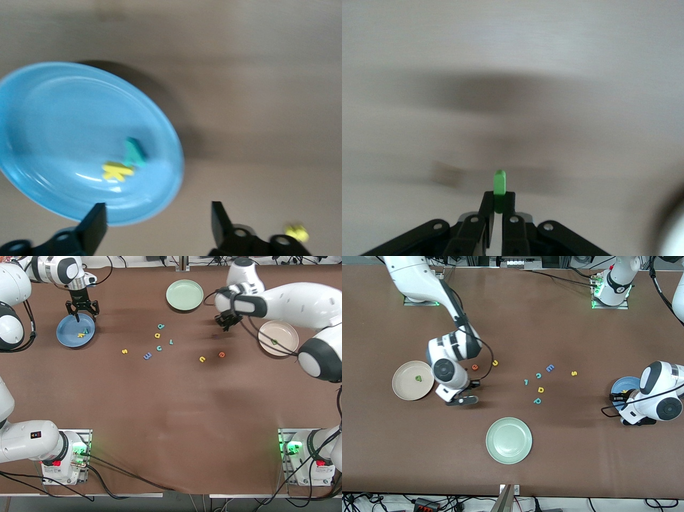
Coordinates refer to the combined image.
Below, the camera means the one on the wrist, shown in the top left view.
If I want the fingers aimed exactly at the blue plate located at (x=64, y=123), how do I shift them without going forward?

left by 0.102m; up by 0.065m

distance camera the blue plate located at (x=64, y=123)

about 0.213m

